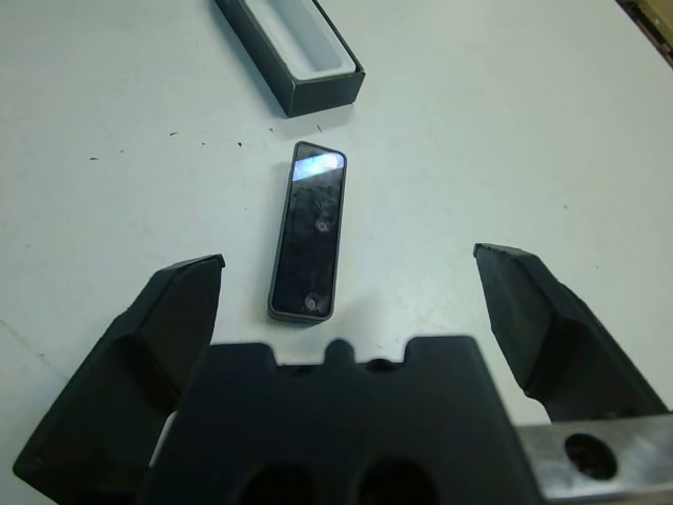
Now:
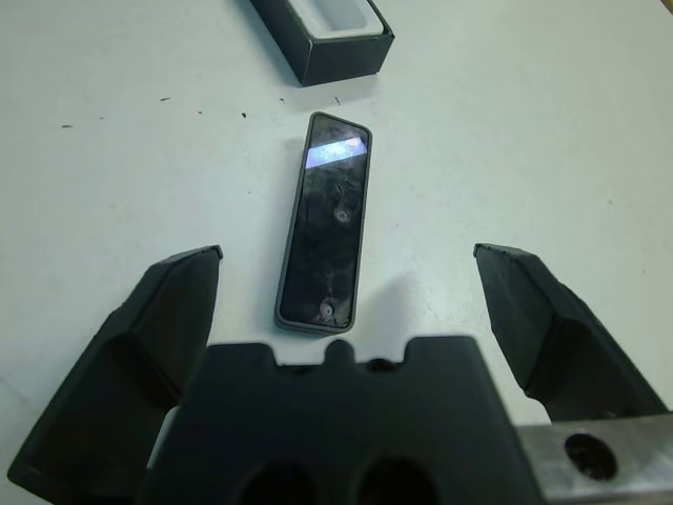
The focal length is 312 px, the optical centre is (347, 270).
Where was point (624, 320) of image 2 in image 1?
hidden
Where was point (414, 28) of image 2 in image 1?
[386, 63]
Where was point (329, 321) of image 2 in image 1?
[312, 311]
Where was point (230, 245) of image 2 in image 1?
[229, 253]
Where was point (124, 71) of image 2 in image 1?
[138, 110]
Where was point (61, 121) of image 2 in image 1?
[87, 153]
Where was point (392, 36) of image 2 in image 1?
[363, 73]
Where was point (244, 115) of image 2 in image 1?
[240, 144]
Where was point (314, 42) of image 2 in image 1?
[297, 83]
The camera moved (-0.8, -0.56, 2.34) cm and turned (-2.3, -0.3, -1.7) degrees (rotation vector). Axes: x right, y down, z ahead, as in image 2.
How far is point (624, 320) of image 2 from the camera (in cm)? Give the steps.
Match in image 1: hidden, so can't triangulate
Estimated depth: about 17.3 cm
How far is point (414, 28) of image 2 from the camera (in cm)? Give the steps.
Match in image 1: (386, 63)
Lens distortion: small
With the camera's turn undone = (386, 63) rotated by (2.3, 0.3, 1.7) degrees = (395, 46)
Shift in x = 395 - 414 = -19 px
Pixels from centre = 395 - 347 = 48 px
Depth = (focal length * move right - pixels from centre * move ahead) / shift = (312 * (-0.8) - 48 * 2.34) / (-19) = (-249.6 - 112.32) / (-19) = -361.92 / (-19) = 19.0 cm
